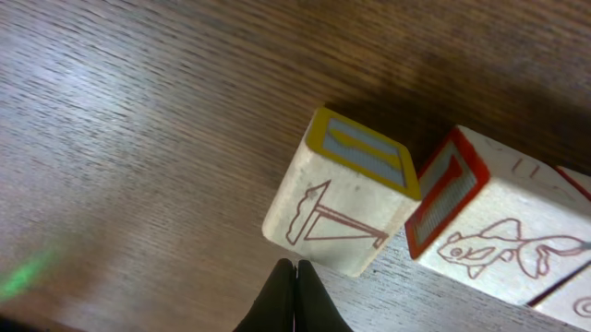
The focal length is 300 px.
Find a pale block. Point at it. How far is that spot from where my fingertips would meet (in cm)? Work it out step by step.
Where the fingertips would meet: at (292, 275), depth ≈ 9.5 cm
Pale block: at (500, 222), depth ≈ 6.5 cm
Forward = object depth − fingertip depth = 6.5 − 9.5 = -3.0 cm
Right of the fingertips ≈ 4.6 cm
Down from the fingertips ≈ -2.2 cm
Distance = √(forward² + right² + down²) = √((-3.0)² + 4.6² + (-2.2)²) = 5.9 cm
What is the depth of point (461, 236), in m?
0.07
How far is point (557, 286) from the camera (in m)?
0.07
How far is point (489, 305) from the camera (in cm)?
11.5
